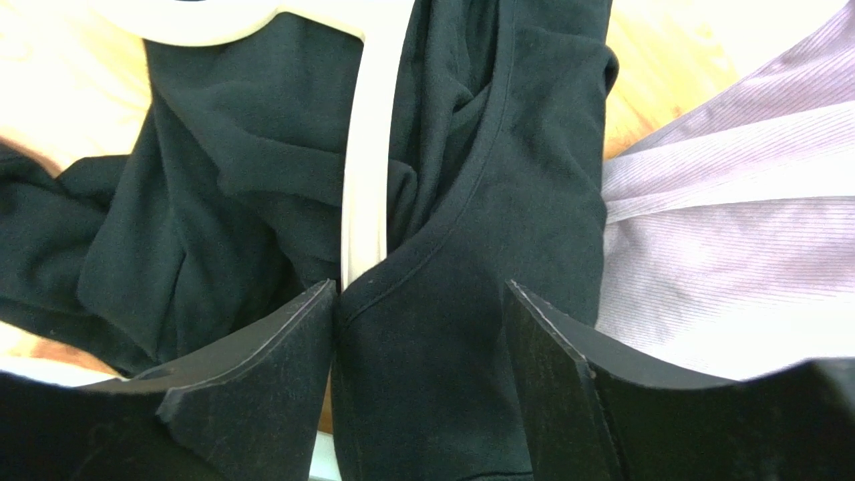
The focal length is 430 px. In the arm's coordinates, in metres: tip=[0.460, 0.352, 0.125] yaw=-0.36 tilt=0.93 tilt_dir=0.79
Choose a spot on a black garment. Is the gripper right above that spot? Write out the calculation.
Black garment: pixel (251, 200)
Going straight down, the gripper lands at: (420, 288)
Gap right in the picture ≈ -0.049 m
Gap up in the picture ≈ 0.032 m
Picture right, in the arm's axes = (cos(yaw), sin(yaw)) = (cos(-0.36), sin(-0.36)) = (0.936, -0.352)
Picture up, in the arm's axes = (-sin(yaw), cos(yaw)) = (0.352, 0.936)
Move = gap right · picture right + gap up · picture up = -0.049 · (0.936, -0.352) + 0.032 · (0.352, 0.936) = (-0.035, 0.047) m
Goal = tip + move = (0.460, 0.352) + (-0.035, 0.047) = (0.425, 0.399) m
Distance to move = √((-0.035)² + 0.047²) = 0.059 m
Lined up (within 0.02 m)? 0.059 ≥ 0.02, so no
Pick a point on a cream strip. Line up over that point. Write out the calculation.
Cream strip: pixel (367, 180)
Going straight down, the gripper lands at: (420, 288)
Gap right in the picture ≈ -0.017 m
Gap up in the picture ≈ 0.037 m
Picture right, in the arm's axes = (cos(yaw), sin(yaw)) = (cos(-0.36), sin(-0.36)) = (0.936, -0.352)
Picture up, in the arm's axes = (-sin(yaw), cos(yaw)) = (0.352, 0.936)
Move = gap right · picture right + gap up · picture up = -0.017 · (0.936, -0.352) + 0.037 · (0.352, 0.936) = (-0.003, 0.041) m
Goal = tip + move = (0.460, 0.352) + (-0.003, 0.041) = (0.457, 0.393) m
Distance to move = √((-0.003)² + 0.041²) = 0.041 m
Lined up to begin with (within 0.02 m)? 0.041 ≥ 0.02, so no
